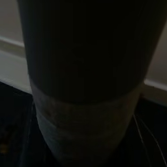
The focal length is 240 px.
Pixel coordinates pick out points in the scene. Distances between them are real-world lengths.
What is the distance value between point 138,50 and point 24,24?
0.026 metres

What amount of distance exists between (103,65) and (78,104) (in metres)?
0.011

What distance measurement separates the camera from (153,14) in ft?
0.154

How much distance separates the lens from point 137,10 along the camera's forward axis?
45 mm

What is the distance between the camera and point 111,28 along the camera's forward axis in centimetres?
4.6

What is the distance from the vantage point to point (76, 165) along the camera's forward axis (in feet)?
0.219

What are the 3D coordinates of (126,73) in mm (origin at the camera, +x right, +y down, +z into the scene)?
(9, -2, 54)

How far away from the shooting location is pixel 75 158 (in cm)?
6.4

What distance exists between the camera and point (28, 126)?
0.072 metres

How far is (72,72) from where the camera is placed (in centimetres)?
5.3

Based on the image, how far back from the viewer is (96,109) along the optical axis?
56 millimetres

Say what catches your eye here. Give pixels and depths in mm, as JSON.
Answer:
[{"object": "thick grey shaft", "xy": [93, 56], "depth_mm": 50}]

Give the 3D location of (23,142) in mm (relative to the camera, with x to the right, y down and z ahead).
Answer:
(-17, 17, 68)
